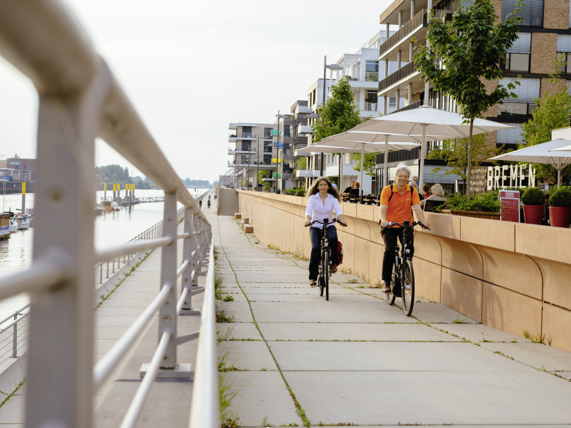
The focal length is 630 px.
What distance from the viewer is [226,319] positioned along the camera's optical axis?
6449mm

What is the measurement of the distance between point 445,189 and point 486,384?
41622mm

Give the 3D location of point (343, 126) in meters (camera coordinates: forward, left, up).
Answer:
(32.93, -3.04, 4.58)

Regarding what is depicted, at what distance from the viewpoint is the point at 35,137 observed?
77cm

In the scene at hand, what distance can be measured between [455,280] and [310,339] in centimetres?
294

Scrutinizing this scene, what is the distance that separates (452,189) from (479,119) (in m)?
28.9

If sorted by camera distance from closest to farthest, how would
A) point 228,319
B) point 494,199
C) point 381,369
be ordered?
point 381,369, point 228,319, point 494,199

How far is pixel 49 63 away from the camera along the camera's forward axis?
70 centimetres

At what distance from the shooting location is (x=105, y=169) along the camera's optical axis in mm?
1052

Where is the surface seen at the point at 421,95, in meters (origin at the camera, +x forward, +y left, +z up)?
(48.40, -10.44, 9.11)

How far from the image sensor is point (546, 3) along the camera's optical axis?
40.6m

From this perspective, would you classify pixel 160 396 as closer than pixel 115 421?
No

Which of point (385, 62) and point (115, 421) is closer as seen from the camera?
point (115, 421)

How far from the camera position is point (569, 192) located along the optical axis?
10.1 m

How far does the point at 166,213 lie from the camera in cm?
312

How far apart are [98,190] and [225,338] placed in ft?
15.5

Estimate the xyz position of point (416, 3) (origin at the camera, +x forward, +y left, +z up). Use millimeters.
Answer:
(47630, -9915, 15880)

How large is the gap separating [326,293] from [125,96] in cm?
766

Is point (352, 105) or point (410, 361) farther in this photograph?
point (352, 105)

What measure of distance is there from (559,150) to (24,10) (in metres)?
16.4

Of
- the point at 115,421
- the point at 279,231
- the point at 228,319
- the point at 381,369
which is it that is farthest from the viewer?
the point at 279,231

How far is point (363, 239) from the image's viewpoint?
13.2 m

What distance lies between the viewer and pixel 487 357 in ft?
17.2
